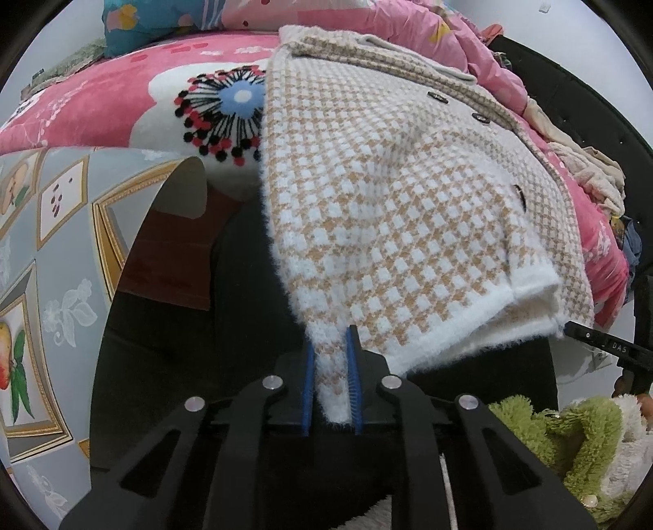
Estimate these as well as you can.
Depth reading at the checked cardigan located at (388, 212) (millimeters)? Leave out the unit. 137
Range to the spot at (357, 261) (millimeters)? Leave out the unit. 124
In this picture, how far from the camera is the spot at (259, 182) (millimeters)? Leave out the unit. 193
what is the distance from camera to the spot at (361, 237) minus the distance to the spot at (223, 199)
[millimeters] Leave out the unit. -76
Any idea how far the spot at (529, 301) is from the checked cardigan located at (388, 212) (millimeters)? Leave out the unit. 98
